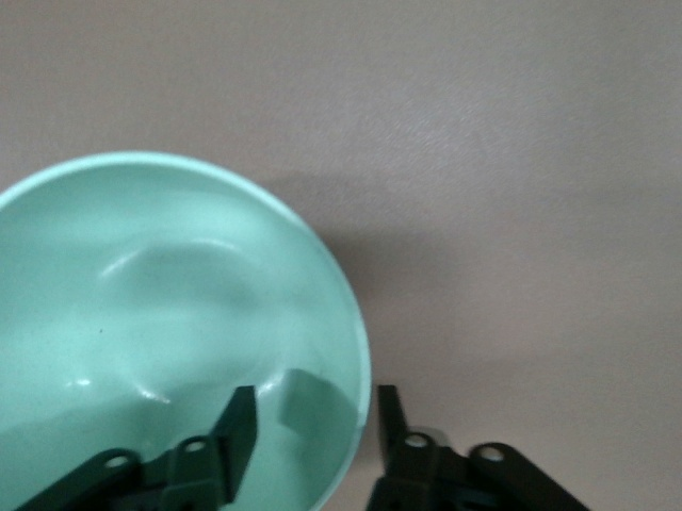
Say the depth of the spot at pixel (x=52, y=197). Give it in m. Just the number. 0.118
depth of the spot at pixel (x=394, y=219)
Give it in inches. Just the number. 6.4
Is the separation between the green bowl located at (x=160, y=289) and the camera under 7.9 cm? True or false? false
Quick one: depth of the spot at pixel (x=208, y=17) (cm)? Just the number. 15.0
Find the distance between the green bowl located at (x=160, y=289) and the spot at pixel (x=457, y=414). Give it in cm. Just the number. 13.4
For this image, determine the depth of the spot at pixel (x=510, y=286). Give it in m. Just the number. 0.166
